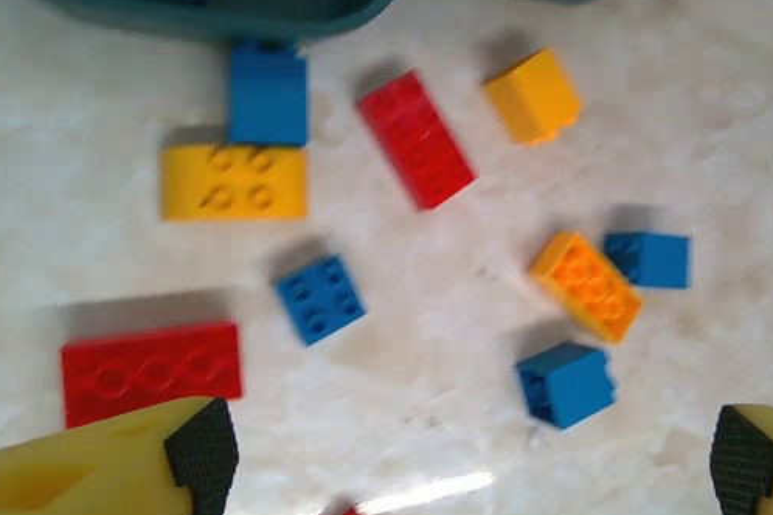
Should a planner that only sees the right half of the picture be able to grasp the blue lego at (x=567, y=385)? yes
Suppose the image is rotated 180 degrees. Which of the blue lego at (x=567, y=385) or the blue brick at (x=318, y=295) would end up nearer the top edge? the blue lego
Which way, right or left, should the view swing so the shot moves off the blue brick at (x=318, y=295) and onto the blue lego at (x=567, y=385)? right
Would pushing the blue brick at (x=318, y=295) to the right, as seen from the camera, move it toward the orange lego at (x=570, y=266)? yes
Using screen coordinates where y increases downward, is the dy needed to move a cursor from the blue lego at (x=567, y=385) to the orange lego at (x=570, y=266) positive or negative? negative
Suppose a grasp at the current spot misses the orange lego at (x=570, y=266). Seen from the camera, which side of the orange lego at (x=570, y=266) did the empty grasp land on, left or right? left
